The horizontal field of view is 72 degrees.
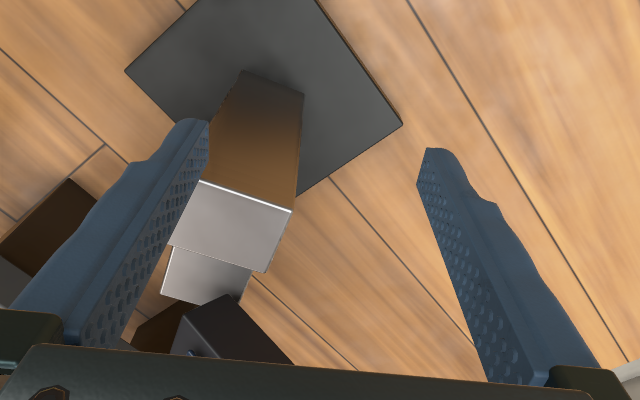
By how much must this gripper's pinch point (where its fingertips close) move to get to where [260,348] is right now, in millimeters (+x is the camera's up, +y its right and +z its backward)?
(-99, -31, -74)

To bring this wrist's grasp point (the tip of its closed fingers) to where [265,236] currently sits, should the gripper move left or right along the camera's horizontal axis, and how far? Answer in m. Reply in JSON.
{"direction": "left", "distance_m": 0.023}

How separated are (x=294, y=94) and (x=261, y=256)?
0.150m

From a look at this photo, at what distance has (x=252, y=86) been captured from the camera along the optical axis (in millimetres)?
293

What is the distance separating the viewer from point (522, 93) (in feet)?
1.131

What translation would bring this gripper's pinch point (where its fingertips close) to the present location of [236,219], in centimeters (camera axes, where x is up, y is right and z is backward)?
(-2.6, -3.5, -2.4)

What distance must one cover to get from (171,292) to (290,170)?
0.121m

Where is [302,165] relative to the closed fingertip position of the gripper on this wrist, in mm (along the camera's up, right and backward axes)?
(10, -13, -189)

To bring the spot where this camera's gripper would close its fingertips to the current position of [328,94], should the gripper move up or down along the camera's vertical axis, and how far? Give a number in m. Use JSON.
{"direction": "up", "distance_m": 0.061}

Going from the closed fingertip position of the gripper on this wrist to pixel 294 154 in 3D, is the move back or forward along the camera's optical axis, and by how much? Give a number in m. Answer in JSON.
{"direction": "forward", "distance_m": 0.066}

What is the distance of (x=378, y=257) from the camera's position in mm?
431

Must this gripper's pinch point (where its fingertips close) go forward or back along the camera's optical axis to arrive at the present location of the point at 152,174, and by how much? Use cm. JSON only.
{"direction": "back", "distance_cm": 4.6}

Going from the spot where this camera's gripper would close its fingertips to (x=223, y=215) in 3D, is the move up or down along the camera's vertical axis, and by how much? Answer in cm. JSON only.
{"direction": "down", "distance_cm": 2.4}

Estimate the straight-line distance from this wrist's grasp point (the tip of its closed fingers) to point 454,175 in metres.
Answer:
0.052

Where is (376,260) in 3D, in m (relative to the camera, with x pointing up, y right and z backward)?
(-0.060, 0.056, -0.433)

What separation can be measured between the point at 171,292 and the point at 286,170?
12.1 cm

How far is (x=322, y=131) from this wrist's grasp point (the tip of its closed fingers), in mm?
177

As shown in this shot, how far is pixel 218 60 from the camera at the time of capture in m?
0.313

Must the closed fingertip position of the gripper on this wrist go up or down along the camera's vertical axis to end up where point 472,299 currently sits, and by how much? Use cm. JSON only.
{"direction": "down", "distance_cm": 4.2}

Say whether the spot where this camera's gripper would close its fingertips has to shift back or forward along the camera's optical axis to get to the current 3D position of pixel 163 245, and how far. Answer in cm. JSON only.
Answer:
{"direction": "back", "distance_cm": 5.0}
